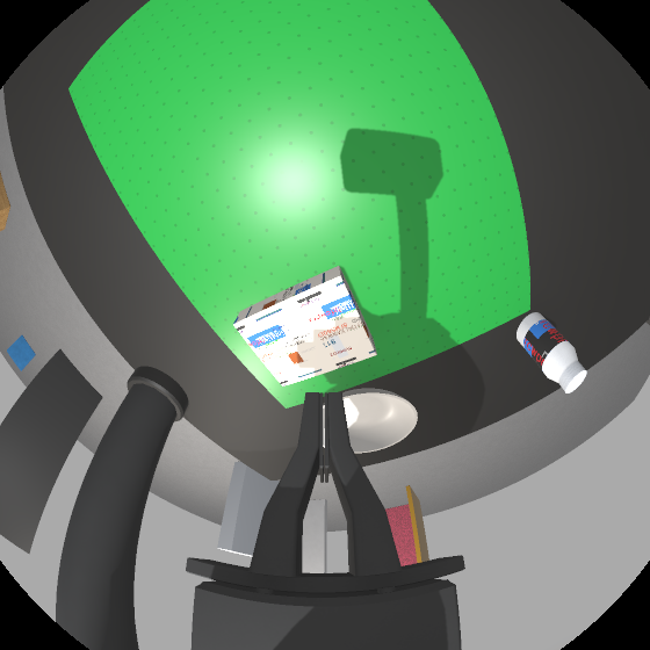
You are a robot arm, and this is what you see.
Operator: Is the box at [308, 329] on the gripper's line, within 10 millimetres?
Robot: No.
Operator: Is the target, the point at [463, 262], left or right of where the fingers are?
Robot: Right.
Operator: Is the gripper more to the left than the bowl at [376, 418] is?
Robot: Yes.
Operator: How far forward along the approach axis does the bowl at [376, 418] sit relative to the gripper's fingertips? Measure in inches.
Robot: 3.6 inches.
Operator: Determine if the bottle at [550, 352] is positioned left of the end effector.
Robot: No.
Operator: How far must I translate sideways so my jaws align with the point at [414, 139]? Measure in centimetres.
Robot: 6.4 centimetres to the right.
